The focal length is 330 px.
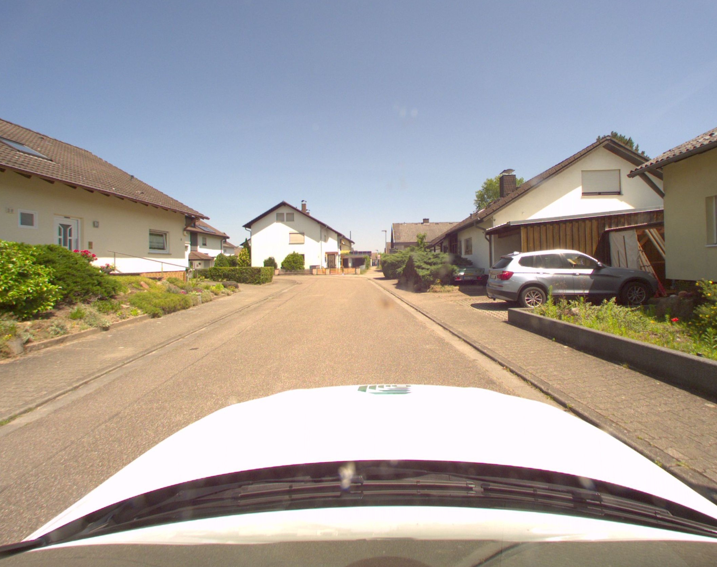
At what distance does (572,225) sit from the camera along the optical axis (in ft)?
38.6

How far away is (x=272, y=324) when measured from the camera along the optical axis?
28.2 feet

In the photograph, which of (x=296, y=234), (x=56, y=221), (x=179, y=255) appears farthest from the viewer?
(x=296, y=234)

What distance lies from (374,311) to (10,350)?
7622 millimetres

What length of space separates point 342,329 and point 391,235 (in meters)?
46.5

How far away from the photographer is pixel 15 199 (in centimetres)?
1042

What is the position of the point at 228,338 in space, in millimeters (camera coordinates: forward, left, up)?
(7358, 2762, -1136)

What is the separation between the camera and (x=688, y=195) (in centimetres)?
791

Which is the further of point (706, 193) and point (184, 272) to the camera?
point (184, 272)

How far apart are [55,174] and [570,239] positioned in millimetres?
17991

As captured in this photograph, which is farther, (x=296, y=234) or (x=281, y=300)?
(x=296, y=234)

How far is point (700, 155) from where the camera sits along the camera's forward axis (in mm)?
7502

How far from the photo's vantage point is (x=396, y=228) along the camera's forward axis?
4760cm

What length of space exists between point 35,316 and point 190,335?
311 centimetres

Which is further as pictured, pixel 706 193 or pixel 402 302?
pixel 402 302

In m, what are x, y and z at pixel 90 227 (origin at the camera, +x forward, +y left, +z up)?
(12.89, 9.99, 2.10)

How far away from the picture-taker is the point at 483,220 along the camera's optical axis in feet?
48.7

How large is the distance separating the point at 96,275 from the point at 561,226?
49.8 ft

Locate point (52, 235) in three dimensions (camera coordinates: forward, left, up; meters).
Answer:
(11.59, 10.15, 1.62)

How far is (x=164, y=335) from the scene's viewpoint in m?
7.84

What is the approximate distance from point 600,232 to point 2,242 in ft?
55.8

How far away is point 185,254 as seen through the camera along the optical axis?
61.3 feet

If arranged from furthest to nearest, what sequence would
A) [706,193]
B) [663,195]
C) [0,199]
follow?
[0,199] > [663,195] > [706,193]
